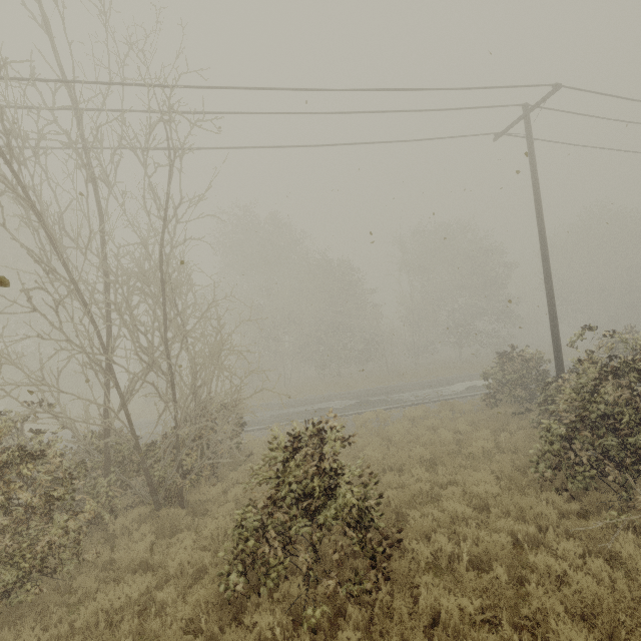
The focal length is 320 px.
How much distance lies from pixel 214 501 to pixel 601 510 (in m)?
9.09

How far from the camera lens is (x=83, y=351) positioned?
742 cm

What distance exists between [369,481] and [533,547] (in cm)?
344

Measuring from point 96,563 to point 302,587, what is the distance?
14.7 feet

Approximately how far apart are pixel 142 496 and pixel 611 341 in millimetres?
20480

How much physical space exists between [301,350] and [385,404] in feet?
49.8

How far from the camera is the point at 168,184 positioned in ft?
27.9

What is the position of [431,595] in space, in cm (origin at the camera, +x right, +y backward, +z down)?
(168, -486, 417)

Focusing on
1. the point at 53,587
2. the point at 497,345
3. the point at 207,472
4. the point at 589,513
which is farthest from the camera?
the point at 497,345

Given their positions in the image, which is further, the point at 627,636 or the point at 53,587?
the point at 53,587

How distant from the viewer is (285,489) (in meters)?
4.98

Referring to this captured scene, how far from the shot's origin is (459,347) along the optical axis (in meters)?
34.4

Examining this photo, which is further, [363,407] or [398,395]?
[398,395]

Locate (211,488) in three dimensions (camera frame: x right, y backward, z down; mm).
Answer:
(-3107, -9164, 4797)

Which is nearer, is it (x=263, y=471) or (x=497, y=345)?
(x=263, y=471)

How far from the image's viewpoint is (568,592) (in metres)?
4.77

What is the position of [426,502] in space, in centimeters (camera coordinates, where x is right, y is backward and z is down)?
(270, -820, 465)

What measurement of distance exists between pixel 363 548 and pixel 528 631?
251 centimetres

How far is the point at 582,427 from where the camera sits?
7348mm

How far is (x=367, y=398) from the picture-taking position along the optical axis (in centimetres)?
2078

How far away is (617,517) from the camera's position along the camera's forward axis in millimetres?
6781

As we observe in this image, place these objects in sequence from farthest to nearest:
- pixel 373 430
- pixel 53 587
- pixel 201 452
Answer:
pixel 373 430 > pixel 201 452 > pixel 53 587
